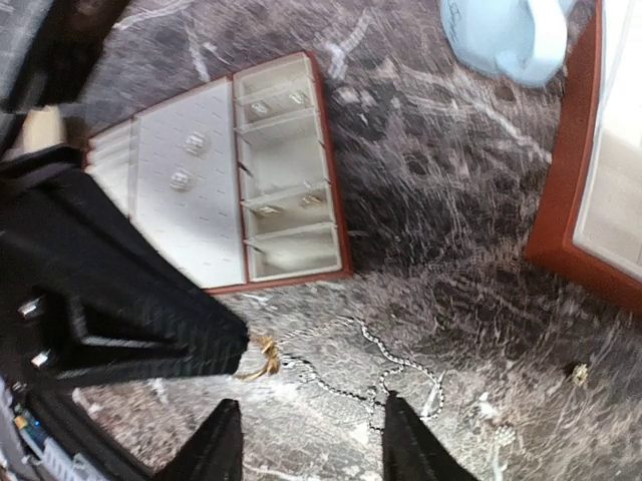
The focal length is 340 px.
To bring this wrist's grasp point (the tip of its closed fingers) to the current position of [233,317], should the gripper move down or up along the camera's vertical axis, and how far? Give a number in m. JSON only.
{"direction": "up", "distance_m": 0.029}

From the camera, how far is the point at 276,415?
20.5cm

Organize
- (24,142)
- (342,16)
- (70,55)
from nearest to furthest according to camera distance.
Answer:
(70,55)
(342,16)
(24,142)

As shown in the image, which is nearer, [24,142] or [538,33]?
[538,33]

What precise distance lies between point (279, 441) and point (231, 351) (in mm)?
148

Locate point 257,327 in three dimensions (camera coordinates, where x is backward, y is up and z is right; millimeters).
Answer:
(-217, -56, -35)

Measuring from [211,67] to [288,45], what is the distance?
7.0 centimetres

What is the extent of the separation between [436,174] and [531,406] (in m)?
0.16

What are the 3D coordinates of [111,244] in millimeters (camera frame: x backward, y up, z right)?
(-86, -1, -56)

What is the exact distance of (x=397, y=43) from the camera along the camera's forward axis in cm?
22.0

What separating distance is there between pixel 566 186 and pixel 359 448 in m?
0.19

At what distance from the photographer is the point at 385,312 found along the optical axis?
198 mm

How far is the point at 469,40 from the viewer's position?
16.6 cm

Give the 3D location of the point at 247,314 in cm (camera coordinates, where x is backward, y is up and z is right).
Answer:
(-22.0, -4.8, -4.2)

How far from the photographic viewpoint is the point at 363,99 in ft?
0.72

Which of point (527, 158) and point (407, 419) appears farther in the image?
point (527, 158)

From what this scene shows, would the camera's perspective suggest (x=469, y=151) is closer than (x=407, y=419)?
No

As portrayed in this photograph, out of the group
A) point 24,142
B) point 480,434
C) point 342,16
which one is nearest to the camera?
point 480,434

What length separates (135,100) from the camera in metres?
0.28

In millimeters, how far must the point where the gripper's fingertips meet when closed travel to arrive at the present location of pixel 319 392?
115

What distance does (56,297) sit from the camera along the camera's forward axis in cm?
8.4

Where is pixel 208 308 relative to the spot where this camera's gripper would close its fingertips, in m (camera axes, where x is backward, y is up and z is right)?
(-0.001, 0.033, -0.030)

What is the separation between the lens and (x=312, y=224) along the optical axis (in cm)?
21.1

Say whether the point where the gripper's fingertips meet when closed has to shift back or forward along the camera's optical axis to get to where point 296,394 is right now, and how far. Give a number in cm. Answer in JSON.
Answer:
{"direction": "forward", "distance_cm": 11.0}

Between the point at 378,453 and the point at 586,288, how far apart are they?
165mm

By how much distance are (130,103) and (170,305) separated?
28.2cm

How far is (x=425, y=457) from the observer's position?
6.2 cm
